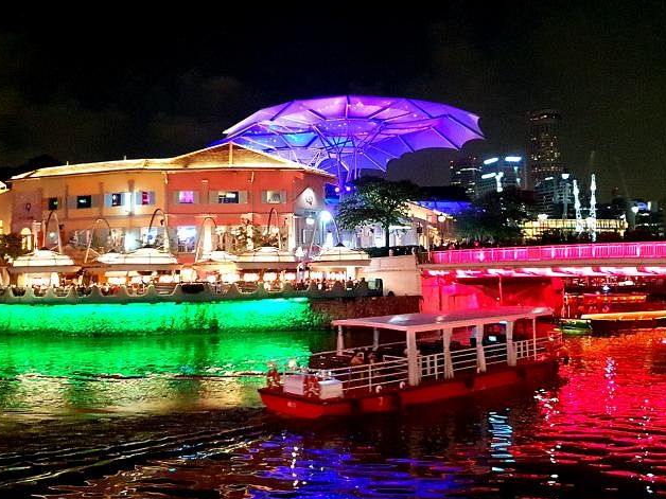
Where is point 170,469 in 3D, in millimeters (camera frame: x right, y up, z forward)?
(-3905, -5290, 16750)

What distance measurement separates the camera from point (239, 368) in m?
34.9

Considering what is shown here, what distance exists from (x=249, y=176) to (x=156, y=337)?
21.6m

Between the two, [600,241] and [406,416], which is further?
[600,241]

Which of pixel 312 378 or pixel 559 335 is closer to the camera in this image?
pixel 312 378

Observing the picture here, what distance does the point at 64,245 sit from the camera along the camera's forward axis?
225 ft

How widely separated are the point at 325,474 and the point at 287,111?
61013 mm

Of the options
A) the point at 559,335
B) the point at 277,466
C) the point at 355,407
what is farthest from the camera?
the point at 559,335

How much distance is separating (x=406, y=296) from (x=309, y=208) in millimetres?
17221

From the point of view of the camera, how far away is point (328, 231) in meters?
73.3

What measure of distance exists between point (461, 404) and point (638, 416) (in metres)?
5.73

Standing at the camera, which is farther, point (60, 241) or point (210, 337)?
point (60, 241)

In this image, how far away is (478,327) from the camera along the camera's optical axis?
90.4 feet

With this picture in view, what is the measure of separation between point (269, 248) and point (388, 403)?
118 feet

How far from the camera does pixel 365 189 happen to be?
72.0 metres

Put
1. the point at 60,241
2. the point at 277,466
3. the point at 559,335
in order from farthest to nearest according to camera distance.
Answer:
the point at 60,241 → the point at 559,335 → the point at 277,466

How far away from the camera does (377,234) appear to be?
261ft

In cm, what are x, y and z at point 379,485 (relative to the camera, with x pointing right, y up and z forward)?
(104, -532, 1581)

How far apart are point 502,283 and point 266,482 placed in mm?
45713

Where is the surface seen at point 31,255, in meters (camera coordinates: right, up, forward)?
(-25.30, -0.53, 58.35)

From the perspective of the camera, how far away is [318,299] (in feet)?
180

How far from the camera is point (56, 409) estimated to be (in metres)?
24.6

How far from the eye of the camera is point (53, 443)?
1952 centimetres
